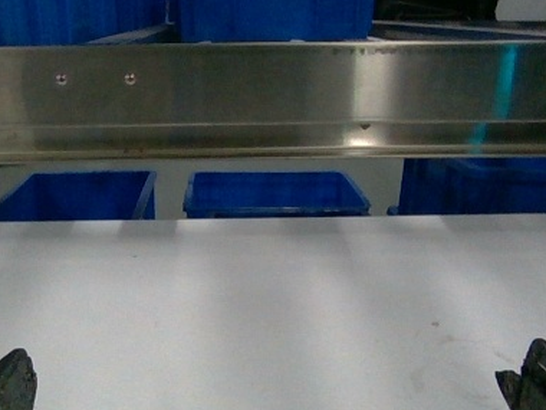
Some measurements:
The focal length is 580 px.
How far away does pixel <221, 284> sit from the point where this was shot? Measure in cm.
About 49.1 cm from the camera.
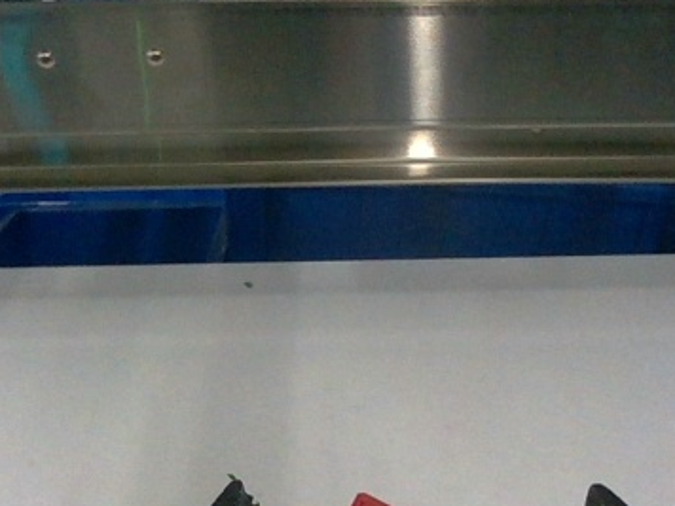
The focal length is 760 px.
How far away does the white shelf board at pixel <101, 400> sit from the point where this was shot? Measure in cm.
About 41.0 cm from the camera.
